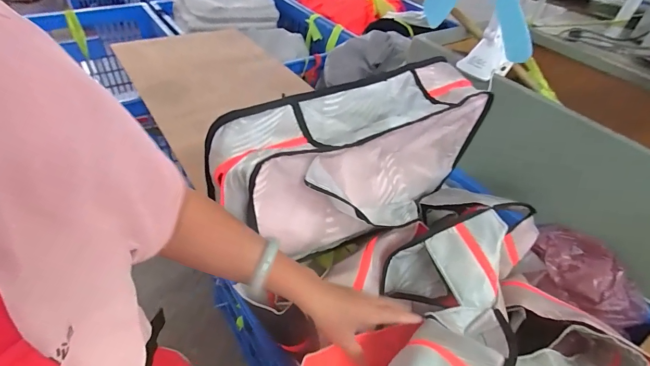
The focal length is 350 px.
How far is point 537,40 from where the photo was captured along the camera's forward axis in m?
1.022

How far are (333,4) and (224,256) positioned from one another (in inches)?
63.58

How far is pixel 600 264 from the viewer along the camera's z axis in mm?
667

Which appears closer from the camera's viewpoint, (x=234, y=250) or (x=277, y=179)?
(x=234, y=250)

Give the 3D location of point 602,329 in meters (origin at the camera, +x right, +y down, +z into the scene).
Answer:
(0.442, 0.233, 0.559)

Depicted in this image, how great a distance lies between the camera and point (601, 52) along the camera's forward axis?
0.996 meters

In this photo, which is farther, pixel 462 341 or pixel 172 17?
pixel 172 17

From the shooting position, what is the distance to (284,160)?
42.9cm

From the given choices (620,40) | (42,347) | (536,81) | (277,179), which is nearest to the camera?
(42,347)

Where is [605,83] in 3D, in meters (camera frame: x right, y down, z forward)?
(0.735, -0.260, 0.921)

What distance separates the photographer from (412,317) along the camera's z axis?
1.534 ft

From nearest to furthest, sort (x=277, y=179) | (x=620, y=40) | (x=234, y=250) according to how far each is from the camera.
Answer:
(x=234, y=250)
(x=277, y=179)
(x=620, y=40)

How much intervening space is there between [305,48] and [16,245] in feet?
4.780

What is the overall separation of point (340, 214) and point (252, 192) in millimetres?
175

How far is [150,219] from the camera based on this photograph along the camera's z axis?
29.5 centimetres

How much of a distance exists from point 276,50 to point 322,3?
1.315 ft

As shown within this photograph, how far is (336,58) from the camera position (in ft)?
4.109

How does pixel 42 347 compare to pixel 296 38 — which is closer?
pixel 42 347

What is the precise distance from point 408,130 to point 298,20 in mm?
1231

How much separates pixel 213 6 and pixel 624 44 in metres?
1.429

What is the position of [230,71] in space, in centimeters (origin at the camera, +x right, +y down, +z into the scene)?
(-31.3, -36.9, 116.2)

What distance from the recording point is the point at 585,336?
65.5cm

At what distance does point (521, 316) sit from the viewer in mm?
618
